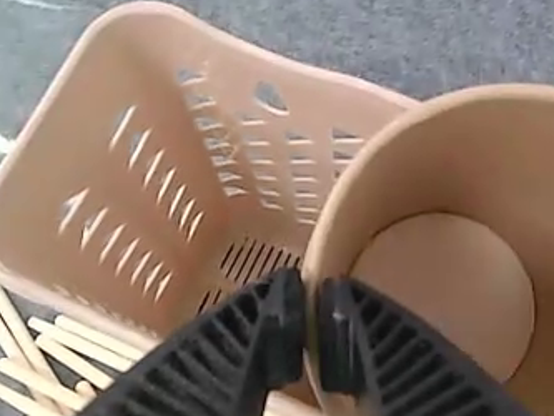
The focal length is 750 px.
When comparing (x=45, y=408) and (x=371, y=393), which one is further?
(x=45, y=408)

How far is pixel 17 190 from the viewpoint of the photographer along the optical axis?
0.184 m

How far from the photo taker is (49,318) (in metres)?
0.331

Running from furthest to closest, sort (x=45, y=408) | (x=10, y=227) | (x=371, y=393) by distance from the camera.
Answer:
(x=45, y=408) > (x=10, y=227) > (x=371, y=393)

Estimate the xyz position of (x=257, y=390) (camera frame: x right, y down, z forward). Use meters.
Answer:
(-0.003, 0.026, 0.110)

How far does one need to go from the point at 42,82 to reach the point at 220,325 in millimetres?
282

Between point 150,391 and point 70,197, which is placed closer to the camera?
point 150,391

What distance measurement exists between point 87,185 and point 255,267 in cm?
11.6

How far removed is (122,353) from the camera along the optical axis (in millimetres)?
319

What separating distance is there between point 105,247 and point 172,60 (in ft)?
0.197

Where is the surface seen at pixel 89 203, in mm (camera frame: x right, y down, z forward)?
(-52, -1, 216)

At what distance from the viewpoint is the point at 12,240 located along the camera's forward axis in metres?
0.185

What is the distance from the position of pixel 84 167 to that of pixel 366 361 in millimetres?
123

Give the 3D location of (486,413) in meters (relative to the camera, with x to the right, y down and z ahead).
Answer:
(0.027, 0.026, 0.096)

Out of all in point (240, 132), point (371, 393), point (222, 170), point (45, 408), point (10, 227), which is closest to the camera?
point (371, 393)

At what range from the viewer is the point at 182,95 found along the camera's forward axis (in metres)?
0.230

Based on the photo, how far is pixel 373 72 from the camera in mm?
358

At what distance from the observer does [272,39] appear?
1.206 ft

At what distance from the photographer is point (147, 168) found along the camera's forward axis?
23.8 centimetres

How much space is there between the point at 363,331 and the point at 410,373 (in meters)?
0.013

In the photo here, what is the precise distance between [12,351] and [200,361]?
239 millimetres

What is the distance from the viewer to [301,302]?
12.5cm
